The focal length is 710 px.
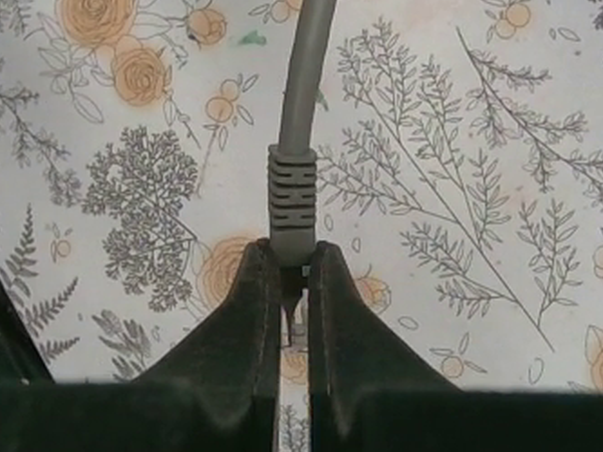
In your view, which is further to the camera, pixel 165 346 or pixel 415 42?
pixel 165 346

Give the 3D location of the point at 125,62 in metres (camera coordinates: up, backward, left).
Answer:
(0.077, -0.329, 0.082)

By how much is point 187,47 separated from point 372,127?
9.3 cm

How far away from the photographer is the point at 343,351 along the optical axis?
0.089 m

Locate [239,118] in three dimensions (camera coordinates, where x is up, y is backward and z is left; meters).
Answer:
(0.049, -0.318, 0.028)

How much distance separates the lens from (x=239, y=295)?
4.36 inches

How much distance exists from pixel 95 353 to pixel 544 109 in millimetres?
231

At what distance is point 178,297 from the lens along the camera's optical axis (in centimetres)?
33.1

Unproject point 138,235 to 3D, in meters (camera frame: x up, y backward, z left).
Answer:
(-0.004, -0.333, 0.076)

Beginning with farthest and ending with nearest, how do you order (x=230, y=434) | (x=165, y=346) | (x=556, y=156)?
(x=165, y=346) → (x=556, y=156) → (x=230, y=434)

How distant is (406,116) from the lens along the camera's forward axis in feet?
0.988

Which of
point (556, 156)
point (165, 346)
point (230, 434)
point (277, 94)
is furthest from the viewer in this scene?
point (165, 346)

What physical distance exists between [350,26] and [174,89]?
3.37 inches

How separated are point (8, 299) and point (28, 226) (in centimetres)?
3.7

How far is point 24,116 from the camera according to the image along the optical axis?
34.3 centimetres

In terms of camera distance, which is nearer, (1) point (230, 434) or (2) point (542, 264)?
(1) point (230, 434)

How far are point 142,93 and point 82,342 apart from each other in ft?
0.399

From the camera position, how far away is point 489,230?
0.296 m

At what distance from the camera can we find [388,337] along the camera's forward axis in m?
0.095

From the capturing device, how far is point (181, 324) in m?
0.331

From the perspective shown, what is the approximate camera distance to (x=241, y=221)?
1.053 ft

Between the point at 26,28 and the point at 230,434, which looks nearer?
the point at 230,434

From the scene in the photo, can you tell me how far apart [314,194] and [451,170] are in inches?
6.79
